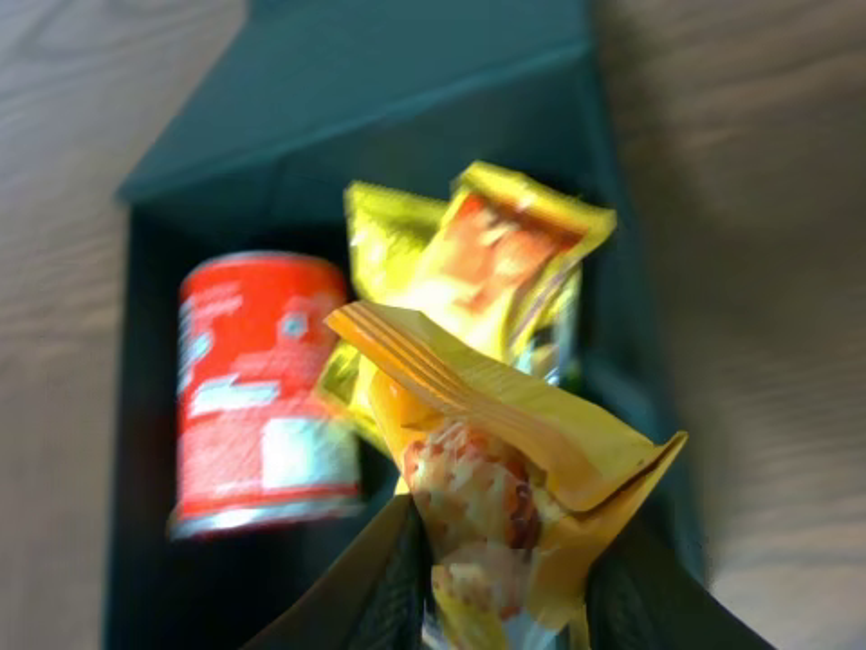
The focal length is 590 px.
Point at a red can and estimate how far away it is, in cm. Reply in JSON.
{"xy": [267, 457], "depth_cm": 20.5}
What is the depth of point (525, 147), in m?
0.235
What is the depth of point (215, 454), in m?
0.207
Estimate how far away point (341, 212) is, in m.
0.264
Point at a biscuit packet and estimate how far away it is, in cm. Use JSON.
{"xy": [531, 475], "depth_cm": 8.0}
